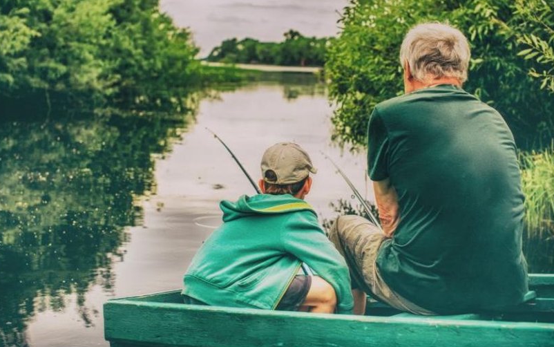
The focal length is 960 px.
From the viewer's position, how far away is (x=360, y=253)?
4.77 meters

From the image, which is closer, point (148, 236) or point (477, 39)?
point (148, 236)

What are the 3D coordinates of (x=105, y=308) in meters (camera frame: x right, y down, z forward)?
(-0.82, 0.65, 4.60)

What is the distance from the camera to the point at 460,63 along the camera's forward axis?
14.3ft

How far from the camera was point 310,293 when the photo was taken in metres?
4.49

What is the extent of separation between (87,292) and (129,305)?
10.5 ft

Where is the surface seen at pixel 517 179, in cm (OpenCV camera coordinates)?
(107, 3, 430)

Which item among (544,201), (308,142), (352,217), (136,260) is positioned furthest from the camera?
(308,142)

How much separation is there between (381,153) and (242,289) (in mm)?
904

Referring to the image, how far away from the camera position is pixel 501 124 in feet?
14.1

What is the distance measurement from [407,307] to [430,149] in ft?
2.59

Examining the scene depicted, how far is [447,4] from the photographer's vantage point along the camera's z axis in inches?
516

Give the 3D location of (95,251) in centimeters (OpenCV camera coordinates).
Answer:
(-175, 76, 928)

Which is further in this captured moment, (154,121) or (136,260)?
(154,121)

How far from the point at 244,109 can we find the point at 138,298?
110 feet

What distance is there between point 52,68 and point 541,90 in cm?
2348

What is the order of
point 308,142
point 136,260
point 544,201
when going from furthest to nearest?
point 308,142 > point 544,201 > point 136,260

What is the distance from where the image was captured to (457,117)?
422 centimetres

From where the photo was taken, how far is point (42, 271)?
837cm

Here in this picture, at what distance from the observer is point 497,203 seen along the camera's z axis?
4.19 meters

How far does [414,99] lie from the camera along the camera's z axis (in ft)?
13.9

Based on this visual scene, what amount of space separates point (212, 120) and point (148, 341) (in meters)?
26.2
